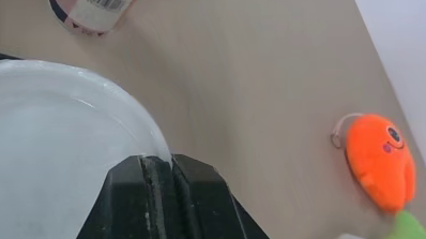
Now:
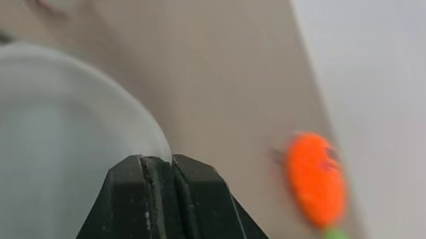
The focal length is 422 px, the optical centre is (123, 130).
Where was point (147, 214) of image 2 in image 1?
on the gripper
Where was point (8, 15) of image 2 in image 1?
[49, 43]
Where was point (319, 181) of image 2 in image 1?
[383, 164]
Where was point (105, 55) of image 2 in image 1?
[144, 65]
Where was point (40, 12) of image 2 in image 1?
[79, 35]
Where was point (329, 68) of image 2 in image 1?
[391, 40]
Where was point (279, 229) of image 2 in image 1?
[341, 218]
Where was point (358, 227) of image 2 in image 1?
out of view
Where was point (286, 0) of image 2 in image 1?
out of view
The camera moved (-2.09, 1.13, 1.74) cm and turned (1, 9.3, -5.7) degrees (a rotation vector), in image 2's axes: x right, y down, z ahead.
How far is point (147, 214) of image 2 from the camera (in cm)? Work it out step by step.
Match in image 1: it moves with the camera, so can't triangulate
Estimated depth ≈ 6.8 cm
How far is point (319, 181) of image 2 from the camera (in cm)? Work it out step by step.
Match in image 1: (383, 164)
Lens distortion: small
With the camera's turn undone = (383, 164) rotated by (-1, -9.3, 5.7) degrees = (292, 189)
Shift in x = 292 - 319 = -27 px
Pixels from centre = 292 - 123 = 169 px
Depth = (focal length * move right - pixels from centre * move ahead) / shift = (422 * (-2.09) - 169 * 1.74) / (-27) = (-881.98 - 294.06) / (-27) = -1176.04 / (-27) = 43.6 cm
